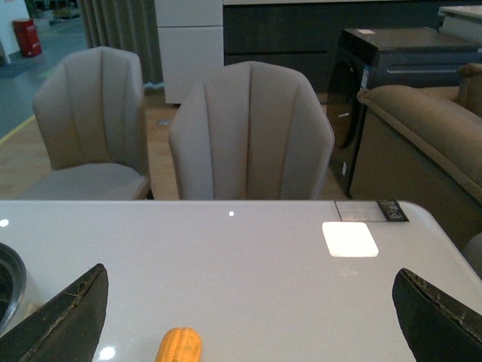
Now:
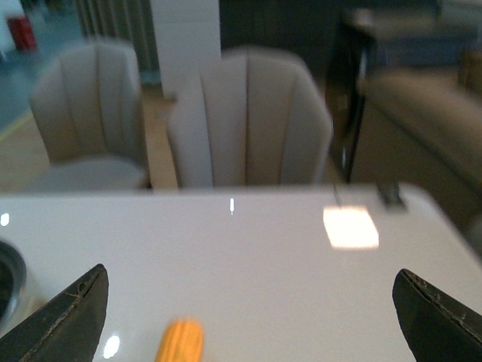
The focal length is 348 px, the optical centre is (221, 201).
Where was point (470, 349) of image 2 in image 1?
on the gripper
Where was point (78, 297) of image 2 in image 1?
on the gripper
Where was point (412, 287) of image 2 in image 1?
on the gripper
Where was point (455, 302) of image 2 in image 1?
on the gripper
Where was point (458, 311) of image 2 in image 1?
on the gripper
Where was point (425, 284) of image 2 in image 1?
on the gripper
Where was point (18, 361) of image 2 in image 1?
on the gripper
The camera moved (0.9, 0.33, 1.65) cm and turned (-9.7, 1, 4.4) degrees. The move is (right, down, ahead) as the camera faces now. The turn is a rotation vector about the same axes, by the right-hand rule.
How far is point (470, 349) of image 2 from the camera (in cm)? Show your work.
Same point in image 1: it moves with the camera, so can't triangulate
Depth by eye ~ 7.3 cm
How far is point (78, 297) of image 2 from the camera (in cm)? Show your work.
Same point in image 1: it moves with the camera, so can't triangulate
Depth by eye ~ 8.3 cm
